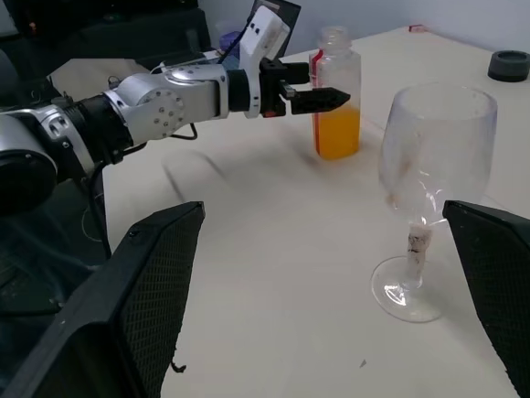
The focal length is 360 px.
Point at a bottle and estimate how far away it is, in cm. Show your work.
Location: (340, 131)
Edges: (335, 26), (335, 159)
Apparent size = 159 − 26 = 133 px
True size ≈ 15.8 cm
Distance from the camera = focal length × true size / apparent size = 360 × 15.8 / 133 = 42.8 cm
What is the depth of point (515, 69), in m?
0.59
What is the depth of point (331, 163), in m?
0.46
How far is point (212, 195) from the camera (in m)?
0.43
